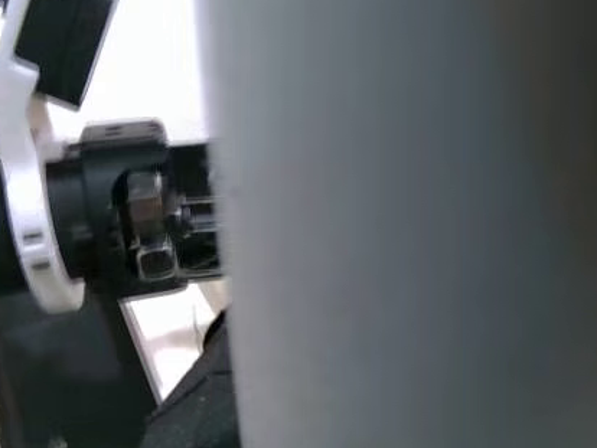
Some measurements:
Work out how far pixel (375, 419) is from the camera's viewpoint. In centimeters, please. about 5.2 centimeters
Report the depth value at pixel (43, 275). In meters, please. about 0.189 meters
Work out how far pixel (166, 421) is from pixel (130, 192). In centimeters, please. about 12.1 centimeters
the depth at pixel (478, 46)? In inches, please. about 1.6 inches
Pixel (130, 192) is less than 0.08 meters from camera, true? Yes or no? no
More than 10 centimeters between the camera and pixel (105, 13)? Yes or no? yes
